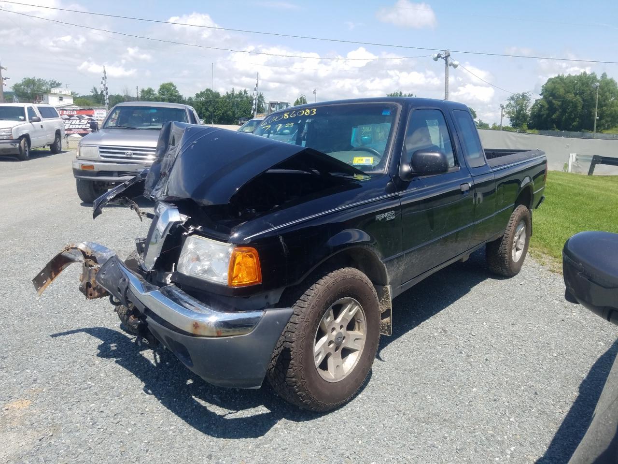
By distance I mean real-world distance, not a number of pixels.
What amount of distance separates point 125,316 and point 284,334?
1378 millimetres

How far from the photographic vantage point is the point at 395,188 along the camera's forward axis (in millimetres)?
3445

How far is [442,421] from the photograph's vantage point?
2.93m

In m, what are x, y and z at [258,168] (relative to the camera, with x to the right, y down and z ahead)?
(-0.28, -0.35, 2.75)

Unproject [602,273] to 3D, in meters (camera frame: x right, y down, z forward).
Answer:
(1.01, 0.14, 1.71)

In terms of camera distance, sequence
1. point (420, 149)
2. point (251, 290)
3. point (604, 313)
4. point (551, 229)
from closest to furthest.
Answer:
point (604, 313), point (251, 290), point (420, 149), point (551, 229)

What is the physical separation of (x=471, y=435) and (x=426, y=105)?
8.57ft

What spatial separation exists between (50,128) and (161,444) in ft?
66.7

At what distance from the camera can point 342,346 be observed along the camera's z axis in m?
3.03

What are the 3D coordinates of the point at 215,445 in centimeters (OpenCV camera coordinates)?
(-51, 116, 268)

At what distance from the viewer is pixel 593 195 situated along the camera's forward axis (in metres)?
12.3

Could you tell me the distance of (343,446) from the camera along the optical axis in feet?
8.82

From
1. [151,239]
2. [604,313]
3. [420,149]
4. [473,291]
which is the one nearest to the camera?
[604,313]

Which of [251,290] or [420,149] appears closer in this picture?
[251,290]

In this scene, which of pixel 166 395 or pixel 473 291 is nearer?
pixel 166 395

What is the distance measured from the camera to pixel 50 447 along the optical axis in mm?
2600

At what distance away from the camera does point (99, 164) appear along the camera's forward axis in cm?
898

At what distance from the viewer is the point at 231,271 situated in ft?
8.21

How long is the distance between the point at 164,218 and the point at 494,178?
335 centimetres

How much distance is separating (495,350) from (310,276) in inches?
75.0

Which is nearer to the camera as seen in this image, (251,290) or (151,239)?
(251,290)

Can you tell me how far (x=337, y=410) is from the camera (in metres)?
3.03

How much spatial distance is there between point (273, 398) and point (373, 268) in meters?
1.07
